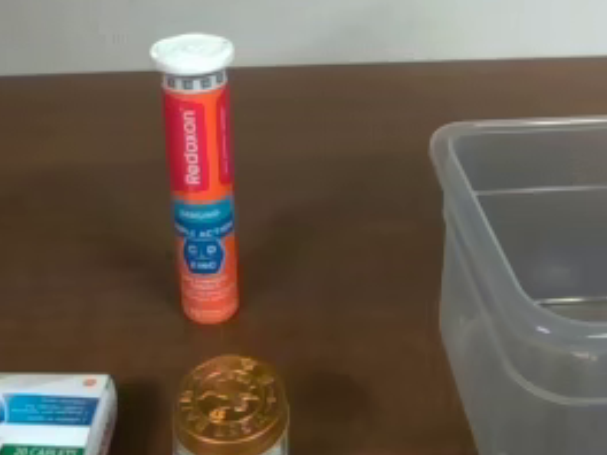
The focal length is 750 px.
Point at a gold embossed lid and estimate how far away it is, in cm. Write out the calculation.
Location: (233, 414)
Endpoints: (175, 410), (288, 410)
Size in the image = 288 − 175 = 113 px
Real size ≈ 3.8 cm
Depth = focal length × real size ÷ size in the image = 750 × 3.8 ÷ 113 = 25.2 cm
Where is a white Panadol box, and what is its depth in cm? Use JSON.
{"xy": [8, 430], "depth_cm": 26.6}
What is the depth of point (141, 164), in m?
0.490
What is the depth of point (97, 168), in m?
0.485
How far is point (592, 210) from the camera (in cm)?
33.7
